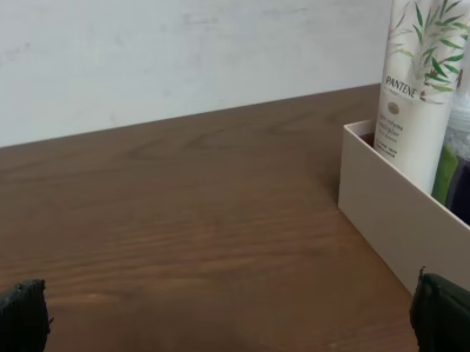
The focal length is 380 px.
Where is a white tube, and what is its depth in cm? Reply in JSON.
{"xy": [432, 2], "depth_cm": 23.9}
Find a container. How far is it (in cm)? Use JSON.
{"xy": [419, 237], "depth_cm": 26.1}
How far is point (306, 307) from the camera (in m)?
0.29
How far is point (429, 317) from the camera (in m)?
0.09
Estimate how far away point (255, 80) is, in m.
0.61
